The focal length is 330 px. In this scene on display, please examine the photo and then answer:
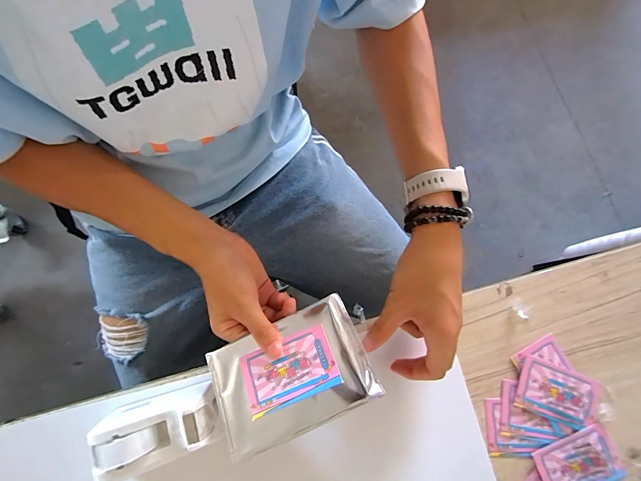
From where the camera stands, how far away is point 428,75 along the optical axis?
1.008 ft

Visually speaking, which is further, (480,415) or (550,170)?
(550,170)

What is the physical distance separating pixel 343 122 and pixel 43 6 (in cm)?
119.9

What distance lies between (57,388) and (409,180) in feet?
4.131

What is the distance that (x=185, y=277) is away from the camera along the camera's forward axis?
427 mm

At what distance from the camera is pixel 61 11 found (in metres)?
0.187

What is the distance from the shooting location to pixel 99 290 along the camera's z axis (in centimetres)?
43.5

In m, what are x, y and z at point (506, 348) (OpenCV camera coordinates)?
(0.203, 0.118, 0.355)

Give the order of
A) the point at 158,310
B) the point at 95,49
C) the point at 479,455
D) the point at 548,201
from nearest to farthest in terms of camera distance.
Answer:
the point at 95,49 < the point at 479,455 < the point at 158,310 < the point at 548,201

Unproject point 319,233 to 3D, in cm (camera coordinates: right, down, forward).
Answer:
(-0.1, -0.9, 44.3)

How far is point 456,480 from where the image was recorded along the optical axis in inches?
12.99

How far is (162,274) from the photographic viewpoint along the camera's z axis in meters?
0.424

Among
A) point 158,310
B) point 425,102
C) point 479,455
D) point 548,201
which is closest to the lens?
point 425,102

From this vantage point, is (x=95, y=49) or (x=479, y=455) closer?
(x=95, y=49)

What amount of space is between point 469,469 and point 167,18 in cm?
48.5

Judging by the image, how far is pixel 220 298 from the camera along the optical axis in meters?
0.308

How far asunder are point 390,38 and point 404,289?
24.0cm

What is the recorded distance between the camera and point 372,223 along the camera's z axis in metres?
0.482

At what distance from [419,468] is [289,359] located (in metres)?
0.185

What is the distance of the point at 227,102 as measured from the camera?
0.306 metres

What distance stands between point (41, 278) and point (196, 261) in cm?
115.2

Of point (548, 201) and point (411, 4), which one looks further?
point (548, 201)

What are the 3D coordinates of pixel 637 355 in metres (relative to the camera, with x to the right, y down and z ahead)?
(0.344, 0.125, 0.353)
